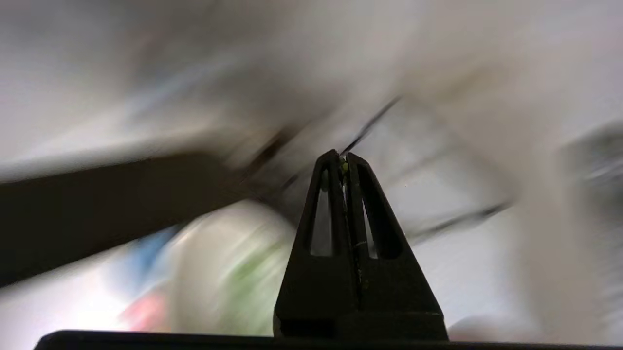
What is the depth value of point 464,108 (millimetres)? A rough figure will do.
By my estimate, point 464,108 is 373mm from the camera.
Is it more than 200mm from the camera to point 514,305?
yep
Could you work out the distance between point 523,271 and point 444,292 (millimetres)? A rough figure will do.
Measured in 3D, the distance from point 523,271 to point 444,292 is 89mm.
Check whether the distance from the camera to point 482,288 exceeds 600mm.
nope
